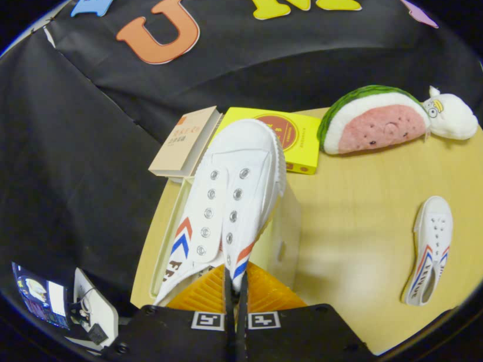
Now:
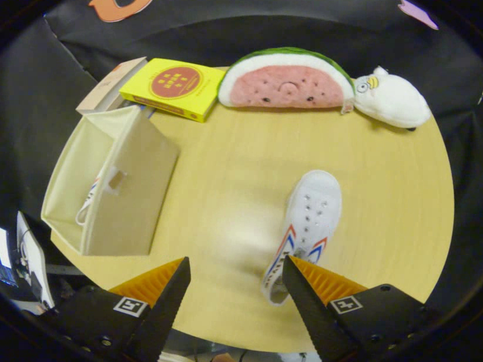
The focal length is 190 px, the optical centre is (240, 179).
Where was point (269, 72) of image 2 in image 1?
[374, 115]
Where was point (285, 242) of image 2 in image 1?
[425, 259]
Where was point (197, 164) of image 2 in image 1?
[329, 215]
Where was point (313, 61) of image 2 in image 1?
[400, 98]
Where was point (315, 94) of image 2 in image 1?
[408, 130]
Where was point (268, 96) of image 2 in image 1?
[374, 139]
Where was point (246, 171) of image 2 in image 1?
[377, 212]
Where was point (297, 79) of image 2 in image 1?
[394, 118]
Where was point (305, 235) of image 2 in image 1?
[437, 249]
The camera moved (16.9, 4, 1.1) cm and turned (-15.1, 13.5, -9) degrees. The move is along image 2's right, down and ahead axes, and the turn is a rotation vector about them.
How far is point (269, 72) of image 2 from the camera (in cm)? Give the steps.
In image 1: (374, 115)
Lens distortion: too large to triangulate
Depth by eye ≈ 29.7 cm
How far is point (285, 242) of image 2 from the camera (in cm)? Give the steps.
In image 1: (425, 259)
Lens distortion: too large to triangulate
Depth by eye ≈ 24.6 cm
